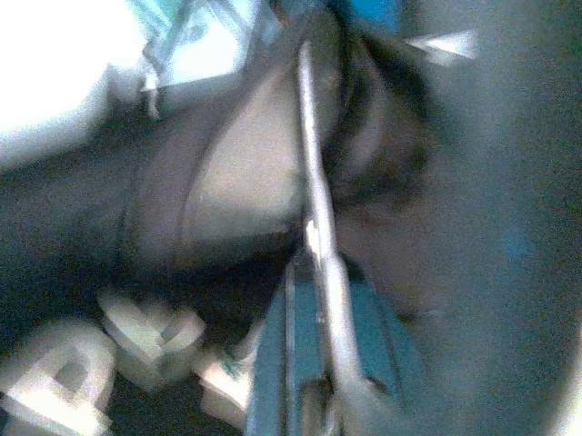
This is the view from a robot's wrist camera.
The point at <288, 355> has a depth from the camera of 2.6 inches.
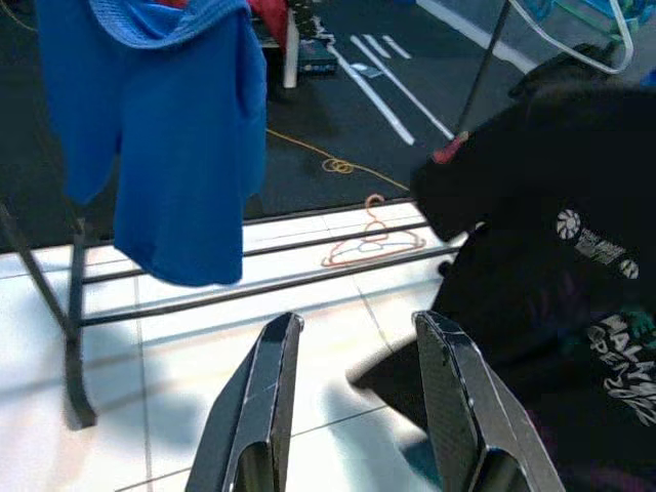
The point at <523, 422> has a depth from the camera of 2.9 inches.
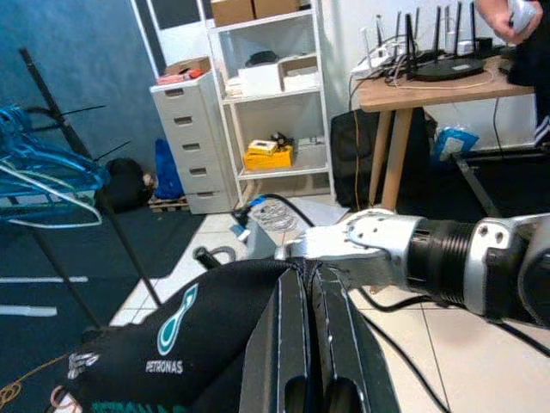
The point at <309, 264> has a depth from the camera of 4.4 inches.
